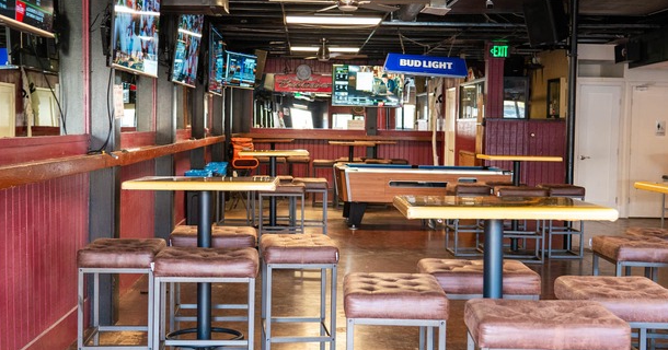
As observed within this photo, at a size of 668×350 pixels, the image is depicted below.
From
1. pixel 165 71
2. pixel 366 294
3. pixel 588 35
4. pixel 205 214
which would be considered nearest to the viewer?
pixel 366 294

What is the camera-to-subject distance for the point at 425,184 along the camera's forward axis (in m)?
9.46

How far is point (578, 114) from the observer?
11900 millimetres

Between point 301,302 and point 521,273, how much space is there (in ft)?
8.60

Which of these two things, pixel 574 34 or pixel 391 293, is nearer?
pixel 391 293

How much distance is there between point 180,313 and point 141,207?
157 cm

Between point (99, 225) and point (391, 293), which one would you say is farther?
point (99, 225)

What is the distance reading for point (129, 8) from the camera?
4756mm

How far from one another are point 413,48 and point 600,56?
160 inches

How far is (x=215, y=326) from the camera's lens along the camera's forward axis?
5066mm

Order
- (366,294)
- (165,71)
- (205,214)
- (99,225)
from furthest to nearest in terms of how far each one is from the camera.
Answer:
(165,71) → (99,225) → (205,214) → (366,294)

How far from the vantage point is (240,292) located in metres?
6.12

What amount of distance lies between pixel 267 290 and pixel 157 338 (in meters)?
0.65

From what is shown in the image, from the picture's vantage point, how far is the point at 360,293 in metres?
3.05

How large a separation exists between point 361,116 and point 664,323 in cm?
1300

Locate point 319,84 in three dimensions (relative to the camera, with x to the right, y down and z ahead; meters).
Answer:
(-0.33, -1.99, 15.96)

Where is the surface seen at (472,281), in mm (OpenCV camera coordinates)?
(669, 517, 3563)

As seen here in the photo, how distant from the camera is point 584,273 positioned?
7.42m

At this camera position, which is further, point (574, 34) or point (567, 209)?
point (574, 34)

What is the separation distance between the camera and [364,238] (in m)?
9.26

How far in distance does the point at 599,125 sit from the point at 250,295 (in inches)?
387

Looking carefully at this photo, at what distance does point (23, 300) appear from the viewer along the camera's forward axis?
3782 mm

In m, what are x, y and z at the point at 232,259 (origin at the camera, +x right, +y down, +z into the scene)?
(-0.48, 0.41, 3.46)
